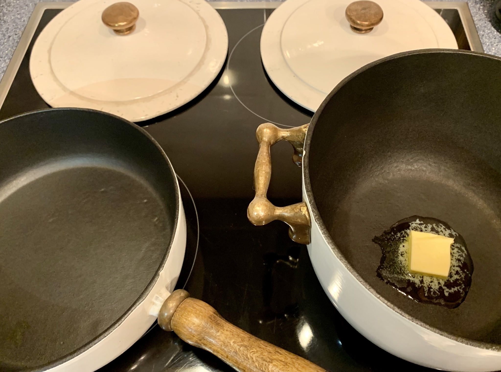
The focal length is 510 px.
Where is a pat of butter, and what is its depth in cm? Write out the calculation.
Location: (429, 253)
Edges: (410, 232), (448, 275)
Apparent size = √((448 − 410)² + (275 − 232)²) = 57 px
Real size ≈ 5.6 cm
Distance from the camera = focal length × real size ÷ apparent size = 510 × 5.6 ÷ 57 = 50.1 cm
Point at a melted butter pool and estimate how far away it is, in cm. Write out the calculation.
Location: (420, 282)
Edges: (374, 236), (467, 293)
Apparent size = √((467 − 374)² + (293 − 236)²) = 109 px
Real size ≈ 11.0 cm
Distance from the camera = focal length × real size ÷ apparent size = 510 × 11.0 ÷ 109 = 51.5 cm
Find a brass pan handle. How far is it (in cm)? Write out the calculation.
Location: (264, 176)
Edges: (272, 124), (292, 239)
Apparent size = √((292 − 272)² + (239 − 124)²) = 117 px
Real size ≈ 10.1 cm
Distance from the camera = focal length × real size ÷ apparent size = 510 × 10.1 ÷ 117 = 44.0 cm
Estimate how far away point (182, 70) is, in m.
0.60
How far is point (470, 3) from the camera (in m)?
0.69
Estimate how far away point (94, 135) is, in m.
0.57
